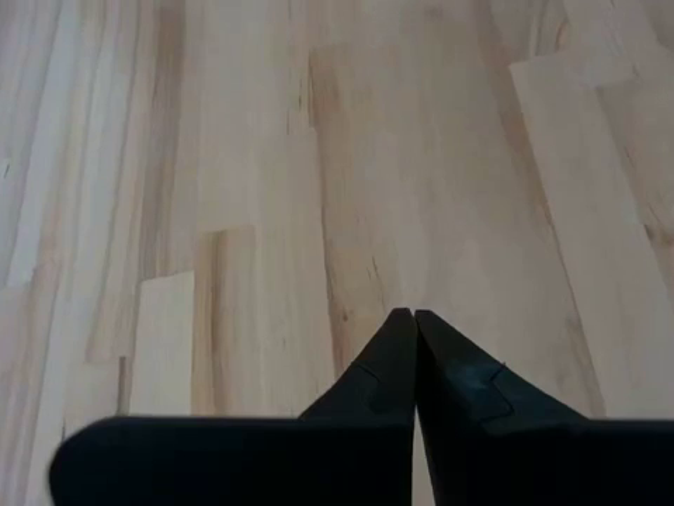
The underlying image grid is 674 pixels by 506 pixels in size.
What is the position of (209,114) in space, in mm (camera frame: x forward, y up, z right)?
(365, 108, -98)

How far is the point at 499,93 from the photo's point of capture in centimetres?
29.4

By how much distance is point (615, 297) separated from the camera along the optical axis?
0.750 ft

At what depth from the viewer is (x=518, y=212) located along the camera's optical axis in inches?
10.29

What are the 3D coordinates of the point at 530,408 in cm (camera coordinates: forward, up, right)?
(6.0, -2.2, 2.7)

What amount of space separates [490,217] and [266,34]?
0.245 metres

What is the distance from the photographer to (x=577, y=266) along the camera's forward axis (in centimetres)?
24.0

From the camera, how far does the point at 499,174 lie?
10.77 inches

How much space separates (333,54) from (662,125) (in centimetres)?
23.1

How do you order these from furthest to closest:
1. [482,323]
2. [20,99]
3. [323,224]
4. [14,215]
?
[20,99] → [14,215] → [323,224] → [482,323]

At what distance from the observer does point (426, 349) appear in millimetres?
84

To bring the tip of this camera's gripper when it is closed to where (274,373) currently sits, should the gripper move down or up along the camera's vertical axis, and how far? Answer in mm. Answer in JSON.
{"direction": "down", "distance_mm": 51}

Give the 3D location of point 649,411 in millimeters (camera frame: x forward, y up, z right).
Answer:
(206, -77, 152)

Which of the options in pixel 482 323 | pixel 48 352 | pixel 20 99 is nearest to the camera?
pixel 482 323

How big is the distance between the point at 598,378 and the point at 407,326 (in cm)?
18.0

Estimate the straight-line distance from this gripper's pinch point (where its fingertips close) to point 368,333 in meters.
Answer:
0.159

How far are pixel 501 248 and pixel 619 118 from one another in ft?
0.362

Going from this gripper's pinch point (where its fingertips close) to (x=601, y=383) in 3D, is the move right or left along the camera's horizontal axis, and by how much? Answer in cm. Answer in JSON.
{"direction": "right", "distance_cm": 11.4}

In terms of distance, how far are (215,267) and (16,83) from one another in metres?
0.311

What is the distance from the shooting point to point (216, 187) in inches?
13.25

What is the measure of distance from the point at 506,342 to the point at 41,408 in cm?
30.1

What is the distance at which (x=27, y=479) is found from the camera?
300mm

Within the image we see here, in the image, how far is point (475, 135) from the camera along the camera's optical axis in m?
0.288

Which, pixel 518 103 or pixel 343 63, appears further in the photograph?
pixel 343 63

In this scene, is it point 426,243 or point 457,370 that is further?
point 426,243

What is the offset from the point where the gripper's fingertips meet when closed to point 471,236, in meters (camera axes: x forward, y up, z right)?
(0.157, 0.030, 0.060)

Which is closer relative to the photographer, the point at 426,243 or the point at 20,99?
the point at 426,243
